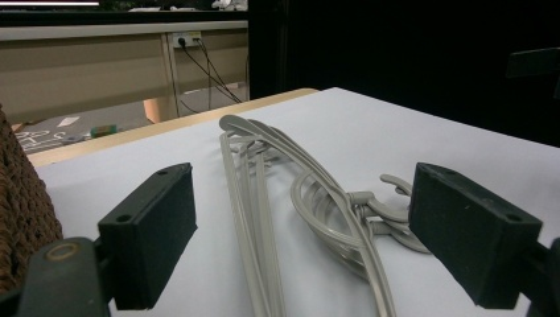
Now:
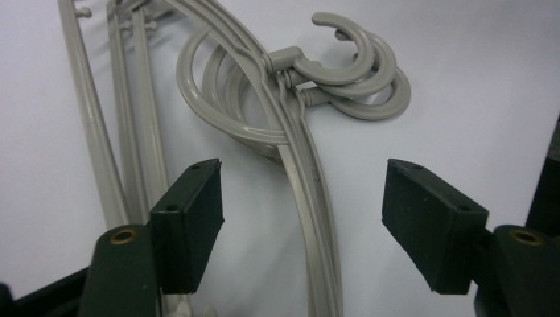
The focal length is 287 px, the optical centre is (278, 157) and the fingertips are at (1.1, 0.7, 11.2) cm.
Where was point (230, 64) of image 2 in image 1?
[318, 196]
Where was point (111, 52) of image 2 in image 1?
[241, 173]
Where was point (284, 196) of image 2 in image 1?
[356, 292]
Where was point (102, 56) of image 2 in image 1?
[234, 174]
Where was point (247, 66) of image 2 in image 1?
[337, 197]
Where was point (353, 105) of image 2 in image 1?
[408, 238]
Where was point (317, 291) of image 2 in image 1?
out of view
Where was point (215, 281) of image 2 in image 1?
out of view
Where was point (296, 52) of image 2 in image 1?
[370, 194]
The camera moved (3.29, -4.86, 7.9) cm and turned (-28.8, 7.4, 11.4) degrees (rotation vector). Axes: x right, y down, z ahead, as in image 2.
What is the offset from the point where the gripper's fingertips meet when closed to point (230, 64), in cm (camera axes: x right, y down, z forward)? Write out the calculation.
In image 1: (318, 196)
Lens distortion: small
Corrected for the turn = (318, 196) rotated by (28.8, -7.4, -11.4) degrees = (274, 42)
Disparity in x = 274 - 230 = 44 px
Pixels from centre = 274 - 278 = -4 px
Depth = (focal length × move right - pixels from centre × move ahead) / disparity = (287 × 3.29 - (-4) × 7.9) / 44 = (944.23 - (-31.6)) / 44 = 975.83 / 44 = 22.2 cm
Right of the camera = (x - centre x) × depth / focal length = (230 - 278) × 22.2 / 287 = -3.7 cm
Down from the camera = (y - centre y) × depth / focal length = (64 - 157) × 22.2 / 287 = -7.2 cm
From the fingertips = (right, down, depth) - fingertips = (-3.7, -7.2, 22.2) - (1.1, 0.7, 11.2) = (-4.8, -7.9, 11.0) cm
Between the fingers? no
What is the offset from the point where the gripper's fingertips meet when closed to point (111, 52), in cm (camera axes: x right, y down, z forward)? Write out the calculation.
In image 1: (241, 173)
Lens distortion: small
Corrected for the turn = (241, 173) rotated by (28.8, -7.4, -11.4) degrees = (185, 31)
Disparity in x = 185 - 111 = 74 px
Pixels from centre = 185 - 278 = -93 px
Depth = (focal length × move right - pixels from centre × move ahead) / disparity = (287 × 3.29 - (-93) × 7.9) / 74 = (944.23 - (-734.7)) / 74 = 1678.93 / 74 = 22.7 cm
Right of the camera ≈ -13.4 cm
Down from the camera ≈ -8.5 cm
From the fingertips = (right, down, depth) - fingertips = (-13.4, -8.5, 22.7) - (1.1, 0.7, 11.2) = (-14.5, -9.2, 11.5) cm
Between the fingers? no
